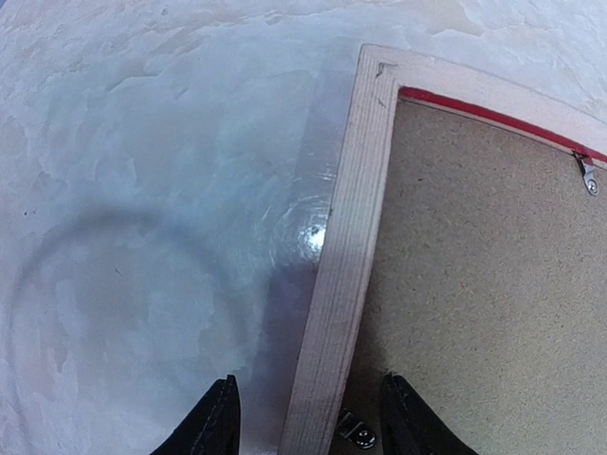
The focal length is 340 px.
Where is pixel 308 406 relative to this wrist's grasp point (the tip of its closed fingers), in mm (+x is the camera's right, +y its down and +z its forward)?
(0, 10, 9)

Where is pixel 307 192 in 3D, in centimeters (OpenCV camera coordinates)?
(0.1, -1.2, 11.7)

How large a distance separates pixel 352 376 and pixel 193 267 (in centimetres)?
6.7

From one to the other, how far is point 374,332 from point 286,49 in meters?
0.12

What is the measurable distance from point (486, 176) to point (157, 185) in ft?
0.41

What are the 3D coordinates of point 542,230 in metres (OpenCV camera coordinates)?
(0.095, 0.001, 0.111)

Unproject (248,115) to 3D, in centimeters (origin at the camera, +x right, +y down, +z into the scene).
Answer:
(-2.1, -4.3, 12.2)

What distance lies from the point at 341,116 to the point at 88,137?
11.1 cm

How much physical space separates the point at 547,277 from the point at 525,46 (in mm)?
111

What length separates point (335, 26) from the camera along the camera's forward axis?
127 millimetres

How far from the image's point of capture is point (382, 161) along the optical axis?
0.372 ft

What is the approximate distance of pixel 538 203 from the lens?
0.11 m

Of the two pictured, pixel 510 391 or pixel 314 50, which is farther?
pixel 314 50

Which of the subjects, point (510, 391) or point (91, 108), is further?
point (91, 108)

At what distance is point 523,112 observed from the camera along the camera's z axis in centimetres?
11.2

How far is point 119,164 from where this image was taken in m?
0.12

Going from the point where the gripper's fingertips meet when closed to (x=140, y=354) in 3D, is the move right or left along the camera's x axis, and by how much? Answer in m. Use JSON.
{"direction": "left", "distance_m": 0.063}

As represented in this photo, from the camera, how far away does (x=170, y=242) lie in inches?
4.58

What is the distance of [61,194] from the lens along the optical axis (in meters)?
0.12

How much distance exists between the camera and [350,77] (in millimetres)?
123

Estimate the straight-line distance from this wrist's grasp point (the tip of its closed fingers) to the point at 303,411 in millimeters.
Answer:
15

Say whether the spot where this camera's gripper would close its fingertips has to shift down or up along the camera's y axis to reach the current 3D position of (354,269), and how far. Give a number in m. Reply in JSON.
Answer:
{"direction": "up", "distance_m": 0.037}

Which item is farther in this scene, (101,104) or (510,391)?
(101,104)

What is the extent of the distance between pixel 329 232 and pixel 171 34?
118 millimetres

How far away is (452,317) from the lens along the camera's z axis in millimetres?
108
